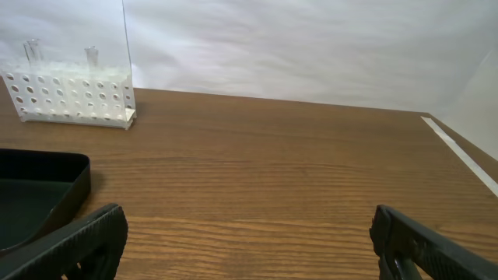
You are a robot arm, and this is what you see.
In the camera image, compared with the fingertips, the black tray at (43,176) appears higher.
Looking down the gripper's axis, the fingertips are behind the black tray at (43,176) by 0.16 meters.
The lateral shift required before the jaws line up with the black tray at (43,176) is 0.27 meters left.
